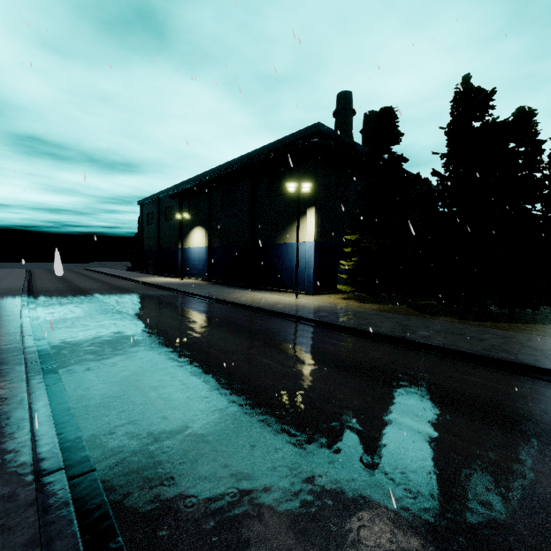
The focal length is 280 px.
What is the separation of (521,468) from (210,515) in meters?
5.09

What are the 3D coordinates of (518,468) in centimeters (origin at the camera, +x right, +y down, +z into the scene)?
(409, 324, 476)

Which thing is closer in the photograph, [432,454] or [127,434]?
[432,454]

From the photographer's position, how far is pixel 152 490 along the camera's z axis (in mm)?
4194

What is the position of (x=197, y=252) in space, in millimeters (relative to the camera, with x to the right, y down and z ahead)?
(-12346, -3653, 45040)

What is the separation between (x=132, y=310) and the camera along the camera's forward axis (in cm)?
1824

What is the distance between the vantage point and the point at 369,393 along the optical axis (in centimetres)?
741

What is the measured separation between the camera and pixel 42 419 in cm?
545

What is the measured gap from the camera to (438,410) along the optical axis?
6.57 meters

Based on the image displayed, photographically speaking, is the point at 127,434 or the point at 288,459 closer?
the point at 288,459

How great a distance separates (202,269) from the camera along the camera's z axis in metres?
43.9

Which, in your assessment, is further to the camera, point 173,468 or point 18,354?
point 18,354

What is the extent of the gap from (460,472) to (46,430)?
7.17 meters

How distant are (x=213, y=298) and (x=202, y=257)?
22300 millimetres

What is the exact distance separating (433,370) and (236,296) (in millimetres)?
17271

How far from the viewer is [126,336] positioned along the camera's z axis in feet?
40.4

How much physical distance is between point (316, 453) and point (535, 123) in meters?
23.3

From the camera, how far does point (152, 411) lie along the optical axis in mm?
6335

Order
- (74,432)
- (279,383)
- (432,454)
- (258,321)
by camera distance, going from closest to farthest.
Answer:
(432,454), (74,432), (279,383), (258,321)

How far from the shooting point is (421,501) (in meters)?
4.06

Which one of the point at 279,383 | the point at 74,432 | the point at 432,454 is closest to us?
the point at 432,454

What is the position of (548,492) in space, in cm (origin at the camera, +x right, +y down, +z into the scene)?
(413, 327, 427)

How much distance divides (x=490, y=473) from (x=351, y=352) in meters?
6.11
